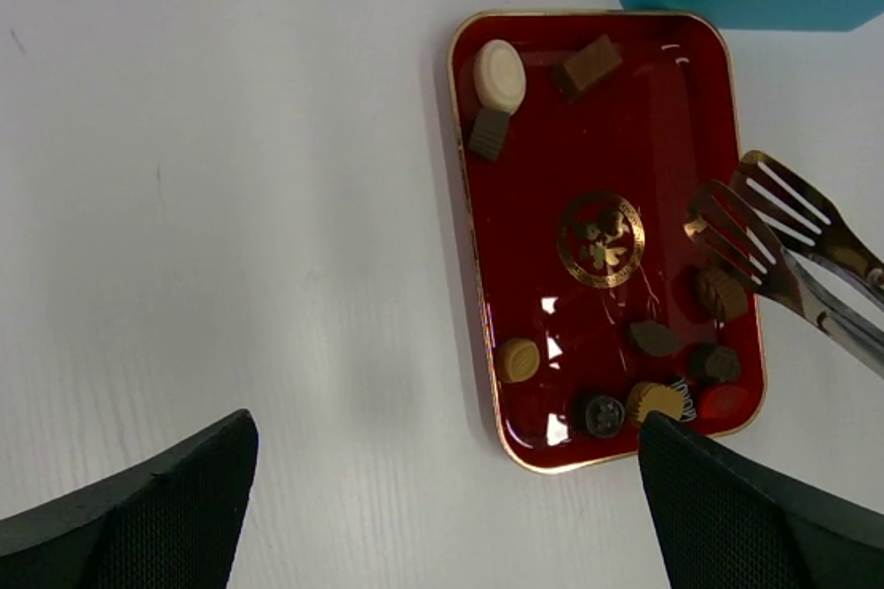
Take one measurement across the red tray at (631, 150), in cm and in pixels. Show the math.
True span ~ 23.7 cm
Opposite edges: (583, 15), (633, 454)
Span in pixels = sqrt((633 - 583)**2 + (454 - 15)**2) = 442 px
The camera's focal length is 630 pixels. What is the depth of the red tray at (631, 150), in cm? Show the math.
Depth = focal length * true span / span in pixels = 630 * 23.7 / 442 = 33.8 cm
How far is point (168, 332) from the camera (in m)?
0.29
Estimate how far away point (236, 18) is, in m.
0.30
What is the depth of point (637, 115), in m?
0.36
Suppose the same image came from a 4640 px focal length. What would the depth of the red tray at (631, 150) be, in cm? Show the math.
Depth = focal length * true span / span in pixels = 4640 * 23.7 / 442 = 248.8 cm
